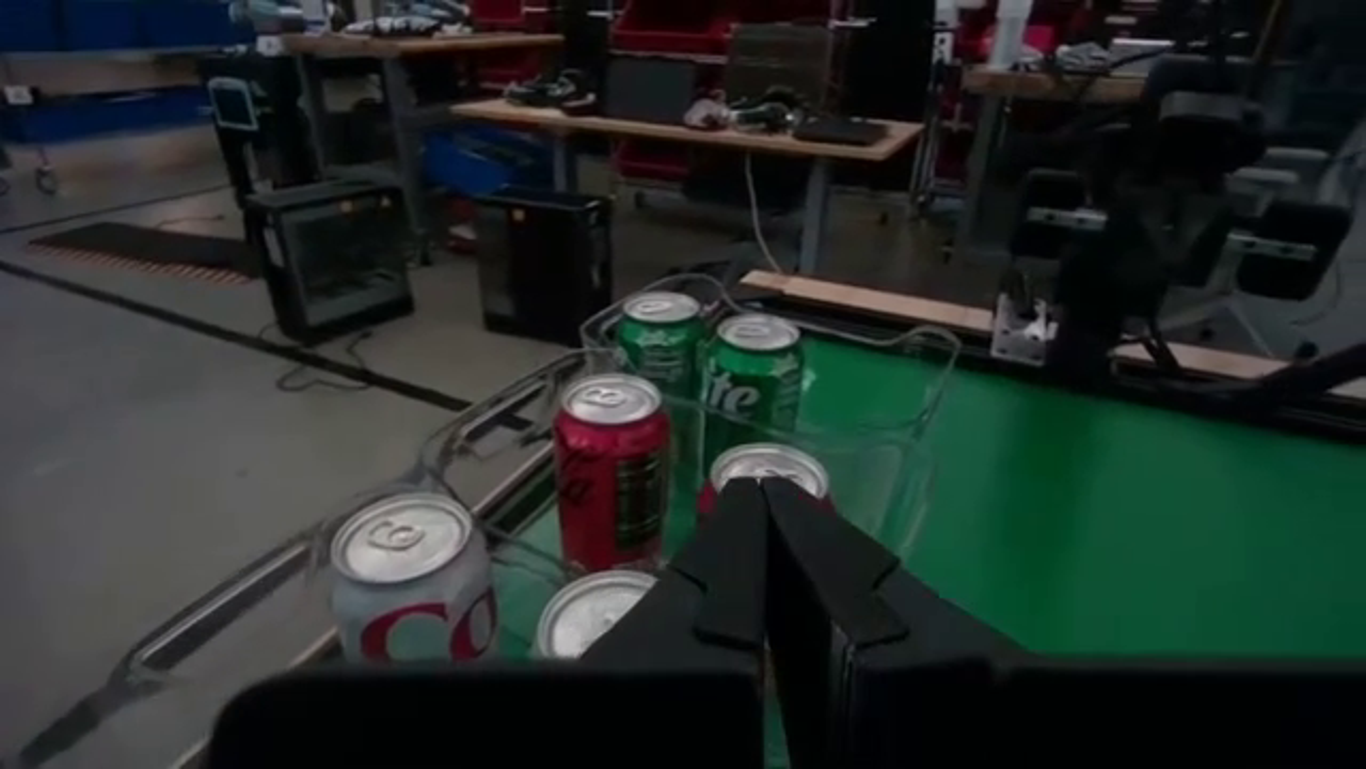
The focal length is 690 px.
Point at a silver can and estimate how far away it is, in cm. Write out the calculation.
Position in the image: (415, 607)
Edges: (335, 579), (488, 575)
Span in the image = sqrt((488 - 335)^2 + (579 - 575)^2) = 153 px
Physical span ≈ 5.9 cm
Depth = focal length * physical span / span in the image = 690 * 5.9 / 153 = 26.6 cm
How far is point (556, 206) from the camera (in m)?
2.456
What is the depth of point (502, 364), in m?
2.555
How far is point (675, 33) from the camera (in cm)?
350.6
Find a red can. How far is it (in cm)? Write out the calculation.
Position in the image: (613, 419)
Edges: (558, 473), (666, 473)
Span in the image = 666 - 558 = 108 px
Physical span ≈ 6.1 cm
Depth = focal length * physical span / span in the image = 690 * 6.1 / 108 = 39.0 cm
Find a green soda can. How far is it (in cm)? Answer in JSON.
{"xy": [662, 332], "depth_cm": 49.0}
